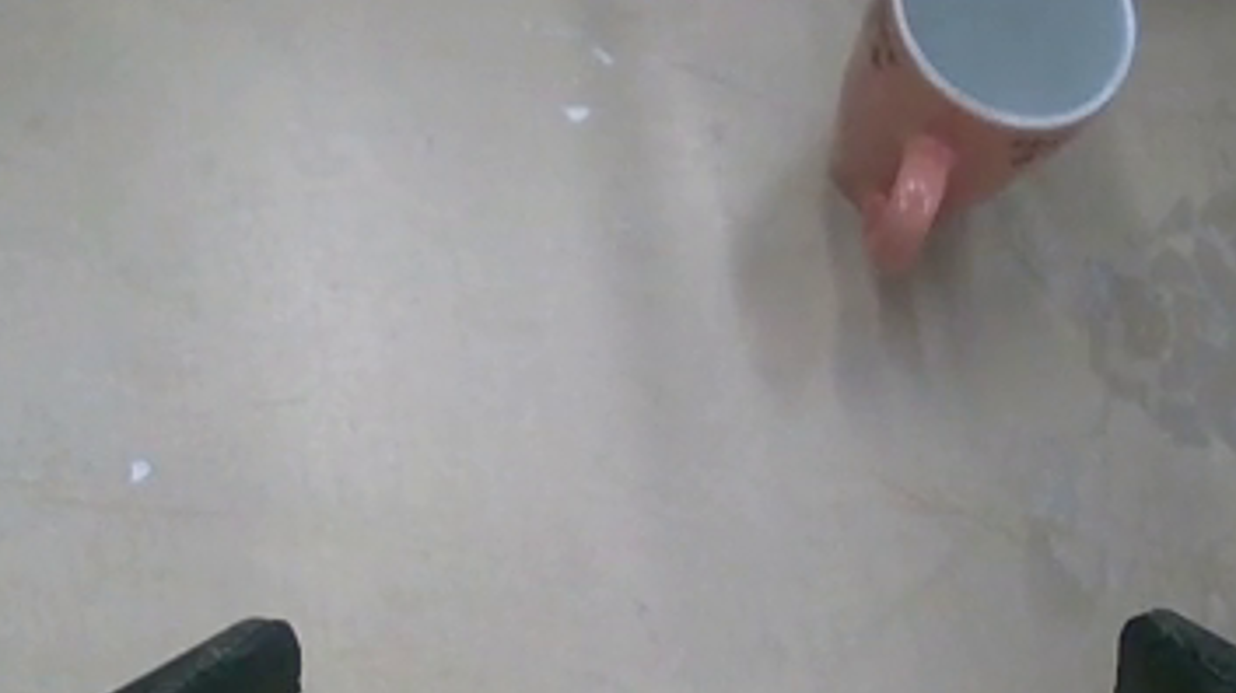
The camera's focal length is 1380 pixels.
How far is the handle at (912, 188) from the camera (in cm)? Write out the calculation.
Real size ≈ 3.6 cm
Edge pixels: (874, 264), (937, 139)
Size in the image = √((937 - 874)² + (264 - 139)²) = 140 px
Depth = focal length × real size / size in the image = 1380 × 3.6 / 140 = 35.5 cm
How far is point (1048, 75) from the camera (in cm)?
38.1
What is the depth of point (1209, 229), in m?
0.461
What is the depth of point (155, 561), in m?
0.359
